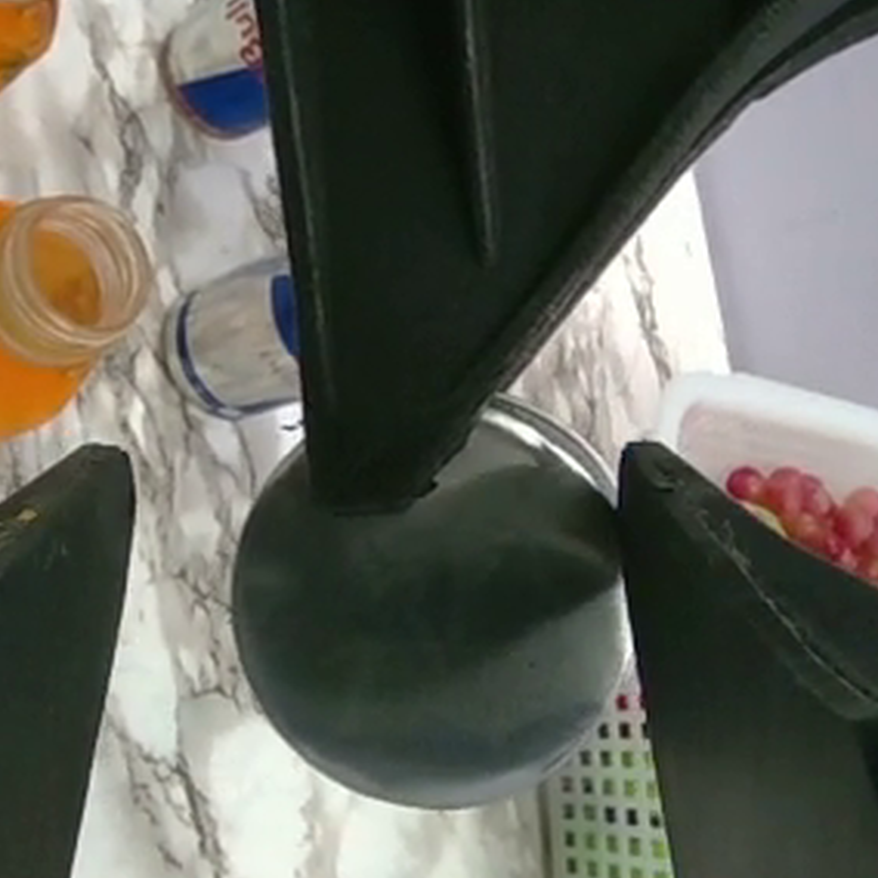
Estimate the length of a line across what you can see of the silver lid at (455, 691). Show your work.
Real span ~ 3.9 cm
Edge pixels: (406, 504), (485, 802)
Apparent span = sqrt((485 - 406)**2 + (802 - 504)**2) = 308 px
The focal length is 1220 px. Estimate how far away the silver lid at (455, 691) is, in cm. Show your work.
Distance = focal length * real span / apparent span = 1220 * 3.9 / 308 = 15.4 cm
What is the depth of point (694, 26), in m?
0.14
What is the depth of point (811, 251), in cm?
69.5
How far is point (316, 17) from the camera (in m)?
0.15
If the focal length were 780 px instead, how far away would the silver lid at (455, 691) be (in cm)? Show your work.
Distance = focal length * real span / apparent span = 780 * 3.9 / 308 = 9.9 cm
